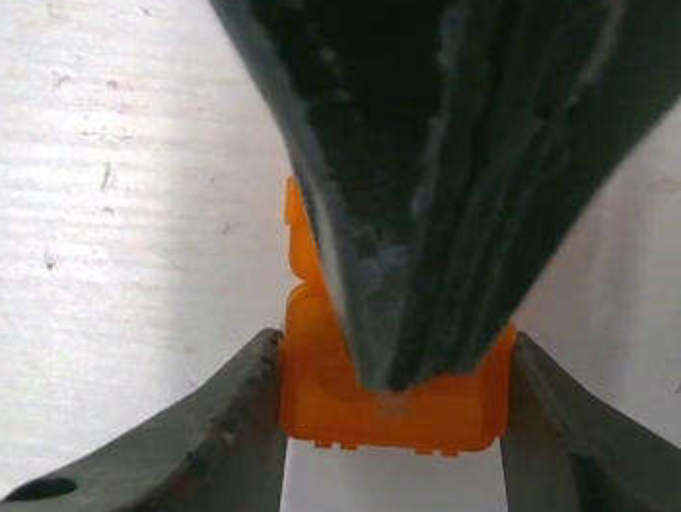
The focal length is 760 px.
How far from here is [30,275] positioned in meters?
0.156

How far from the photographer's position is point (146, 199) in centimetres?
15.2

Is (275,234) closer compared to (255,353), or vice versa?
(255,353)

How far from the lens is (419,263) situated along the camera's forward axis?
61 millimetres

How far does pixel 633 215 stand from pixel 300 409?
7.5 centimetres

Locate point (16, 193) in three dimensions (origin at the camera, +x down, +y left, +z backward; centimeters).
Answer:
(-1.2, 6.3, -15.3)

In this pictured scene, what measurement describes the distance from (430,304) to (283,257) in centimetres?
8.6

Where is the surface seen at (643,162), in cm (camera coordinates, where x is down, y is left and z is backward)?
(-1.8, -6.0, -14.4)

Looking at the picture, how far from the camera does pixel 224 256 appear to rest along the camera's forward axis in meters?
0.153

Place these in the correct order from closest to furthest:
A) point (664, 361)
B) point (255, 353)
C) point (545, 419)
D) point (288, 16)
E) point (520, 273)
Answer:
1. point (288, 16)
2. point (520, 273)
3. point (545, 419)
4. point (255, 353)
5. point (664, 361)

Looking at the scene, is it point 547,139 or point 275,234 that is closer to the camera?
point 547,139

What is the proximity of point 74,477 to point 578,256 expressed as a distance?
104mm

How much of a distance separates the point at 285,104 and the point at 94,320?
0.124m

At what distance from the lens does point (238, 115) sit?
148 millimetres

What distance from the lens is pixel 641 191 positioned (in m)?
0.145

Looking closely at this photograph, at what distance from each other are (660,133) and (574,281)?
0.110ft

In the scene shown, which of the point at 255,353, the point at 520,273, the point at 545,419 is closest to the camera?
the point at 520,273

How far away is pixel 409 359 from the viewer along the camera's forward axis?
0.251ft

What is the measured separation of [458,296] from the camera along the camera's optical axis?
6.8cm

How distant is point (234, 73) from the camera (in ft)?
0.481

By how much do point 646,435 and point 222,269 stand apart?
0.294ft

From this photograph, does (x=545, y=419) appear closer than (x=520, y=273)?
No

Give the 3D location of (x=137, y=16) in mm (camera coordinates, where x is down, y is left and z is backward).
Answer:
(-45, 38, -146)
